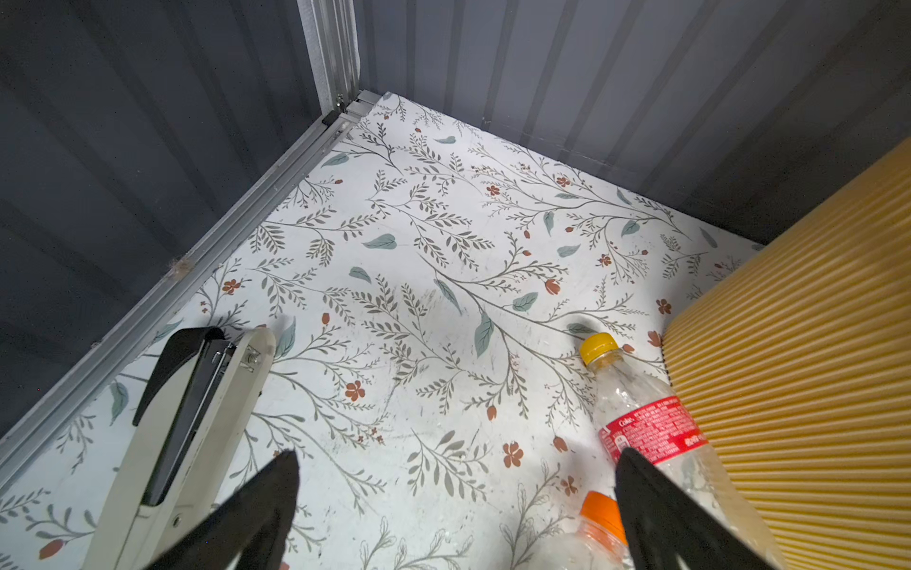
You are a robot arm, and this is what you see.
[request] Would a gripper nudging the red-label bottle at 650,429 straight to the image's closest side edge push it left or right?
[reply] right
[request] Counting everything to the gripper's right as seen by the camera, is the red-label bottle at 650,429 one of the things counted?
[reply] yes
